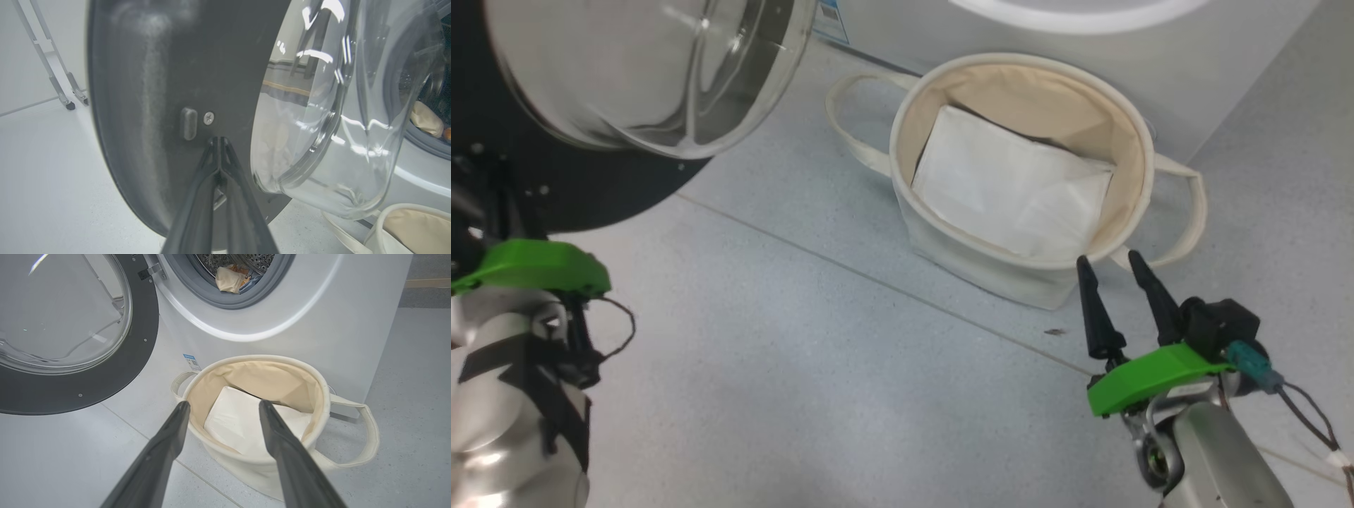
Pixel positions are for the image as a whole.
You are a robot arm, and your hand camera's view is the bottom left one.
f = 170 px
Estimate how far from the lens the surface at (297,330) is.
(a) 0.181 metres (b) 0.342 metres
b

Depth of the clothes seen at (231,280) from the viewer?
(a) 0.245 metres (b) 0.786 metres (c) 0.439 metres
c

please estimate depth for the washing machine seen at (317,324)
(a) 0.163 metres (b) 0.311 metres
b

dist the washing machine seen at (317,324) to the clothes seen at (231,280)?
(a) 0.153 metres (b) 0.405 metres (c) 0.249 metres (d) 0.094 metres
c

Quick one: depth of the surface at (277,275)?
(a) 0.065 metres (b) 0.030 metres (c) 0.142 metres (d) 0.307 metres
d

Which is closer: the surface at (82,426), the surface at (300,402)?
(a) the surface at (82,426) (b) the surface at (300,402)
b

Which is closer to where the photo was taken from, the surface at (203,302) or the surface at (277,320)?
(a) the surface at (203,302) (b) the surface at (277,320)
b

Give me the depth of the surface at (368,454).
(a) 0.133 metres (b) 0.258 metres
b

